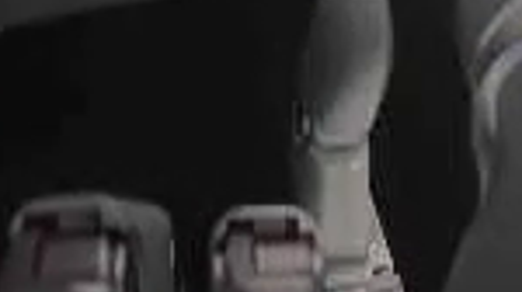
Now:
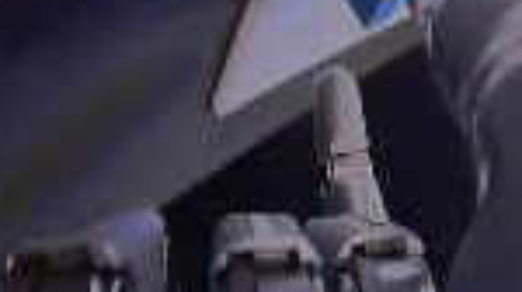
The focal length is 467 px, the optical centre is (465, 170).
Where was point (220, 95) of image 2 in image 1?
out of view
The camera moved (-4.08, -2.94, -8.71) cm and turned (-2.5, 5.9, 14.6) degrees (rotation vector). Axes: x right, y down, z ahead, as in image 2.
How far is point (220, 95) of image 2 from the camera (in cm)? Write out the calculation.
In image 1: out of view, so can't triangulate
Estimated depth ≈ 17.2 cm
